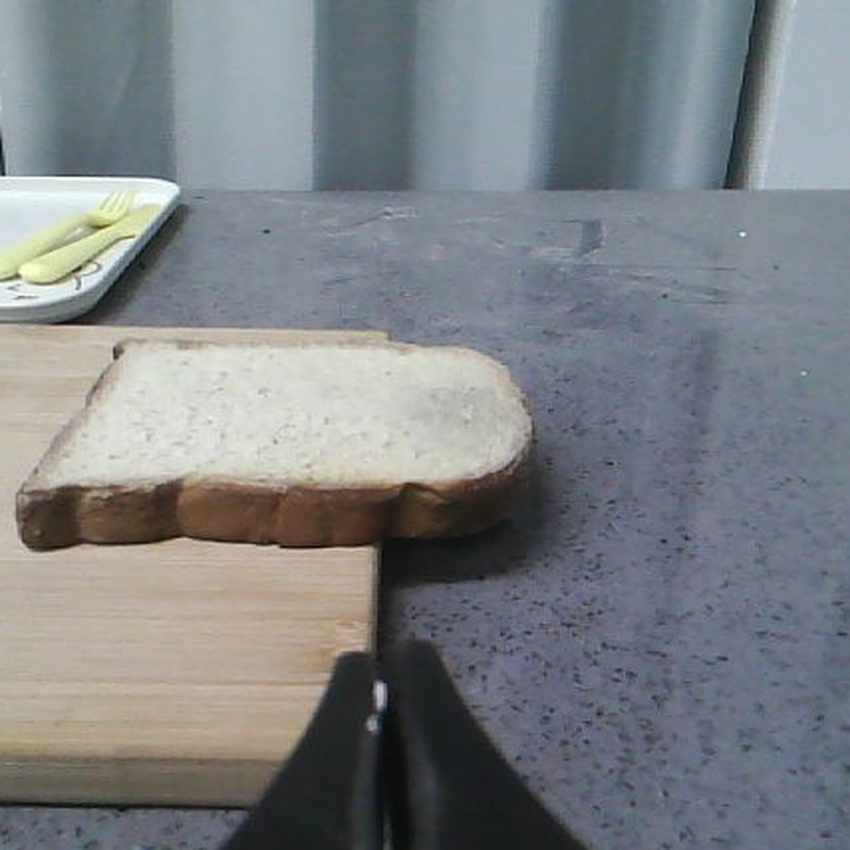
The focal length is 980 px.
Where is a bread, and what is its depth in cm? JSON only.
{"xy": [286, 441], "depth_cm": 27.9}
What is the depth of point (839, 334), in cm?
44.9
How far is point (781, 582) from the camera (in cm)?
27.4
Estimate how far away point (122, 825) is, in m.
0.20
